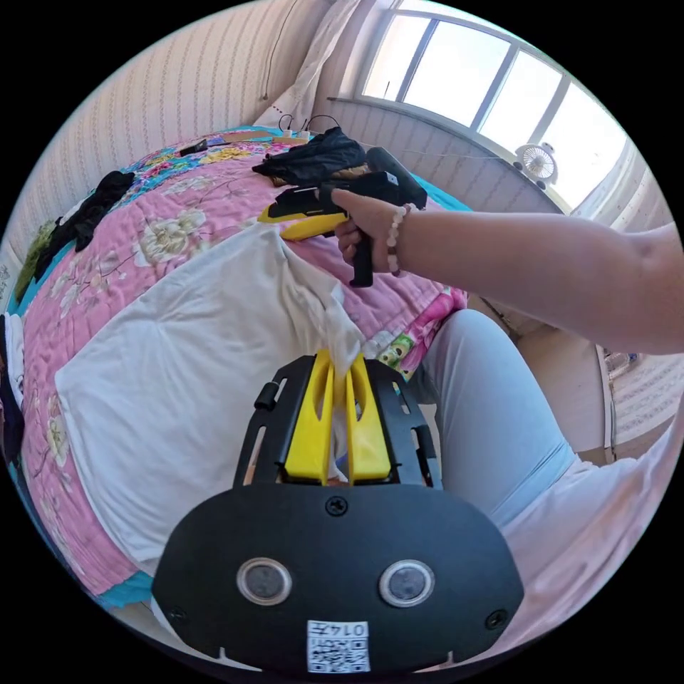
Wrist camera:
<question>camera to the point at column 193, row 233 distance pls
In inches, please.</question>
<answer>11.5</answer>
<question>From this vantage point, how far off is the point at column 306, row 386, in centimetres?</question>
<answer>9.1</answer>
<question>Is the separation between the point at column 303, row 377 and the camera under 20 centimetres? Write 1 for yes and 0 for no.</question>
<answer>1</answer>
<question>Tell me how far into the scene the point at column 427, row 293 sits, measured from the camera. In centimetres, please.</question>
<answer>35.8</answer>
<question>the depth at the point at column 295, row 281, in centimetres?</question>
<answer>26.1</answer>
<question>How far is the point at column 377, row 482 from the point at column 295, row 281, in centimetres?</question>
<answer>25.7</answer>
